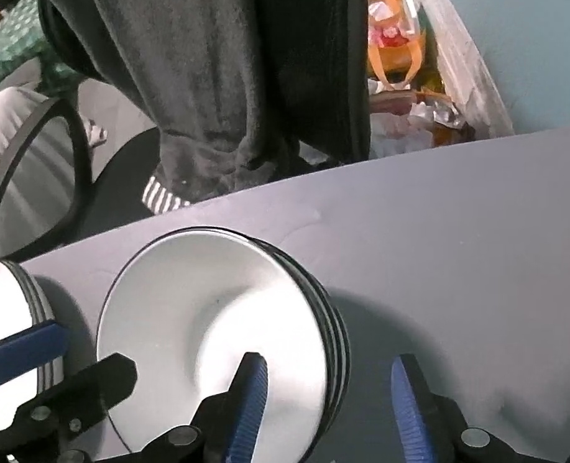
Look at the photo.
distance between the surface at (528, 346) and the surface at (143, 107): 50.8 centimeters.
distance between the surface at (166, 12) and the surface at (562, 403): 43.3 centimeters.
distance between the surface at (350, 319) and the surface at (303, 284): 9.3 centimeters.
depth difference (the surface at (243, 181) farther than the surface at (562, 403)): 29.0 centimeters.
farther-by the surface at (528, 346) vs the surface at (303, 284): 4.7 centimeters.
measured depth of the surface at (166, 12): 30.2 centimeters.
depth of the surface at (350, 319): 21.8 centimeters.
